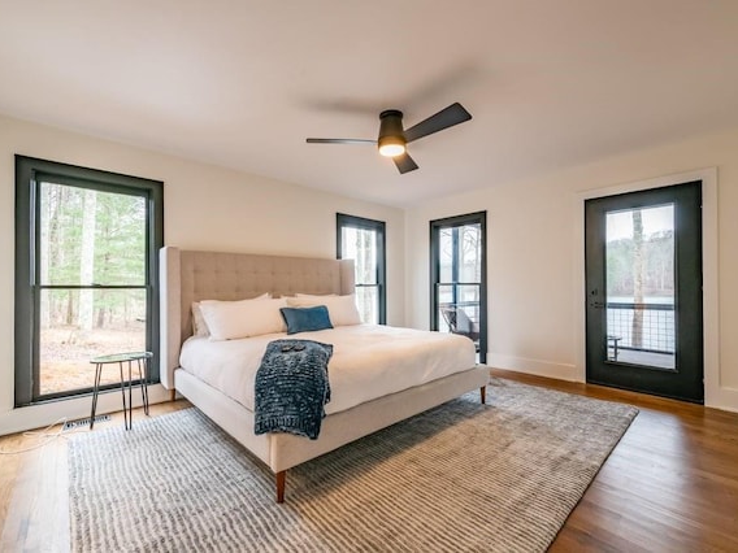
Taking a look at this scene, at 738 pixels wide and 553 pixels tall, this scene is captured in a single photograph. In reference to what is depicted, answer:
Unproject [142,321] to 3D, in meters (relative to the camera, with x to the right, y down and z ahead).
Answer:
(-2.33, 0.46, 3.48)

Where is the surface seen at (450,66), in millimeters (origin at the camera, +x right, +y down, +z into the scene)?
(520, -1347, 2163)

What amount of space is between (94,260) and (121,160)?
39.5 inches

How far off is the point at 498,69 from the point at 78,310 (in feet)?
13.2

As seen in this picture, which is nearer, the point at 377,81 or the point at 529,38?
the point at 529,38

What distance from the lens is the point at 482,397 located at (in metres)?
3.34

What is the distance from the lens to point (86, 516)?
1770 millimetres

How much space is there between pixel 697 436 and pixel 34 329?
18.0 feet

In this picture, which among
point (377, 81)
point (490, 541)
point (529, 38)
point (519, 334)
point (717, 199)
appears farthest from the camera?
point (519, 334)

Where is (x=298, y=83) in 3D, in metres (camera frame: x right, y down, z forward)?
(-0.49, -1.35, 2.36)

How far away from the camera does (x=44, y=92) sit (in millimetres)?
2457

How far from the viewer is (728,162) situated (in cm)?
316

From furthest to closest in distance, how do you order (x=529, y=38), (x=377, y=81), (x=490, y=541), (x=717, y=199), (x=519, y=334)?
(x=519, y=334) > (x=717, y=199) > (x=377, y=81) > (x=529, y=38) > (x=490, y=541)

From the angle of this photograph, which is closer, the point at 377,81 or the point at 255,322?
the point at 377,81

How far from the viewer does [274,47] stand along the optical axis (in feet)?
6.55

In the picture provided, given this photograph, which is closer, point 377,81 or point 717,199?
point 377,81

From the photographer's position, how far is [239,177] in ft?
13.5

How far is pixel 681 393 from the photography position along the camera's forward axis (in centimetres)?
339

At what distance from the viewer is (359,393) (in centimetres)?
222

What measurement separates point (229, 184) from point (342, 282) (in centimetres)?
200

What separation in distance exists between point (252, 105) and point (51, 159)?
6.28 feet

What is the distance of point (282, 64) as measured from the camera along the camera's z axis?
215 centimetres

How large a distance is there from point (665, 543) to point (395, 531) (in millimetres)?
1253
